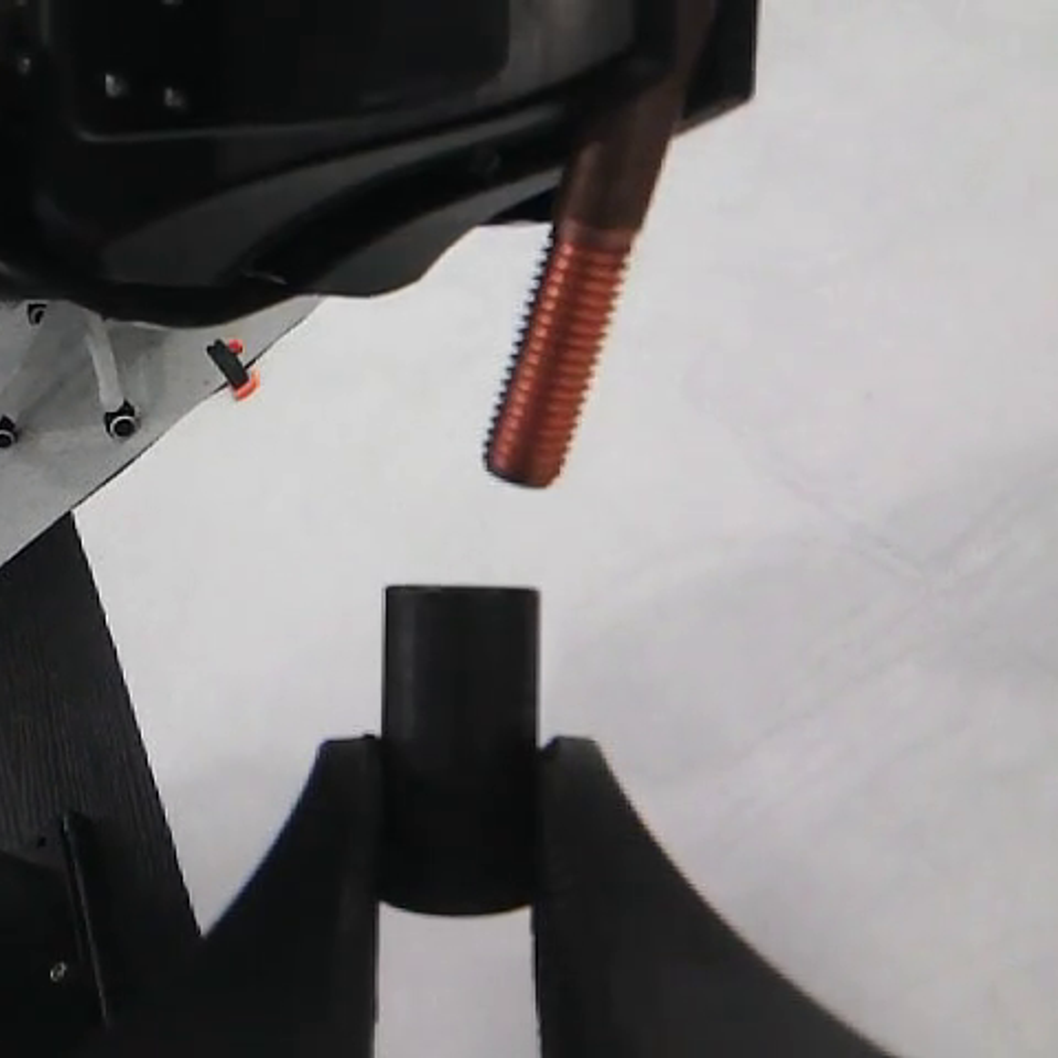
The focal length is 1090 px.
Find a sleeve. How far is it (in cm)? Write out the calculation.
Position in the image: (459, 649)
Opposite edges: (460, 587), (460, 915)
Apparent span = 915 - 587 = 328 px
Actual span ≈ 3.2 cm
Depth = focal length × actual span / apparent span = 1090 × 3.2 / 328 = 10.6 cm
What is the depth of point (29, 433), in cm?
240.4
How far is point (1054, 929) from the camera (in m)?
0.31
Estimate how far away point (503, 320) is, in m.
0.58
